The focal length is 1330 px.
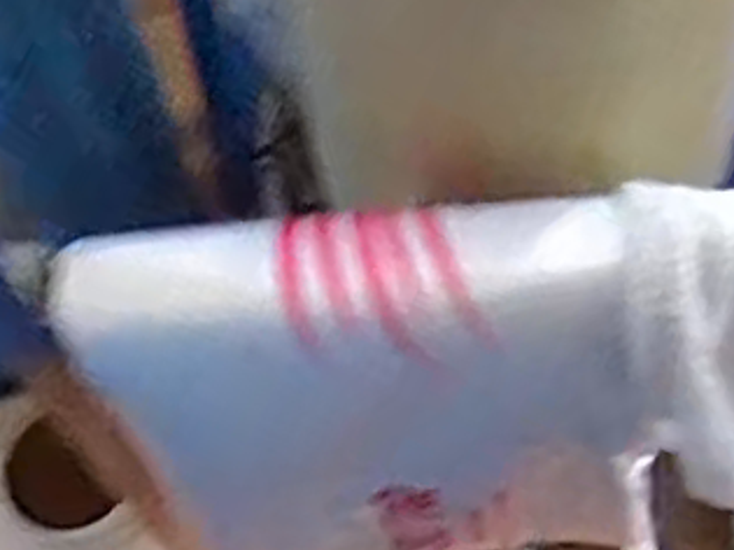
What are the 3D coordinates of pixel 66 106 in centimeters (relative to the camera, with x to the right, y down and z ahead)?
(-20.8, -11.8, 94.9)

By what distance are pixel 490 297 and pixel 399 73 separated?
0.198 m

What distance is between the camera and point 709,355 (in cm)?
55.9

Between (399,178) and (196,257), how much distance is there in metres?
0.196

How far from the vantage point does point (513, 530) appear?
0.736m

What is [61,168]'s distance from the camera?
3.203 feet

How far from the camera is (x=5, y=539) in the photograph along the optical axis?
3.377 ft

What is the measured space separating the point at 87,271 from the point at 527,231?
0.181 meters

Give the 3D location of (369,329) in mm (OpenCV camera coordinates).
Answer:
(1, 23, 553)

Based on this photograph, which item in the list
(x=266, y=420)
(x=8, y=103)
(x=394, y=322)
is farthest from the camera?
(x=8, y=103)

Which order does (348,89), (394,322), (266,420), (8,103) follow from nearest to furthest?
(394,322) → (266,420) → (348,89) → (8,103)

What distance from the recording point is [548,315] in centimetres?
54.8

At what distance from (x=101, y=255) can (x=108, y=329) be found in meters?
0.031

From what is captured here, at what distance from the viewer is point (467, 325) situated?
0.550 metres

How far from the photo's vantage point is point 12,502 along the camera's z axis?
1.082 meters

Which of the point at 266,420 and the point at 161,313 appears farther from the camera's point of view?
the point at 266,420

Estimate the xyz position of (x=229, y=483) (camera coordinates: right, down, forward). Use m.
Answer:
(-0.068, 0.105, 0.683)

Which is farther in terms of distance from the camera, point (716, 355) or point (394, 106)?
point (394, 106)

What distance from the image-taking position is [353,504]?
687 mm

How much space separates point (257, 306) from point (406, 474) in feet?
0.470

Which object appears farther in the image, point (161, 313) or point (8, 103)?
point (8, 103)

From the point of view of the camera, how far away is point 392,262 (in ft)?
1.811

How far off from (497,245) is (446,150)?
0.193 meters
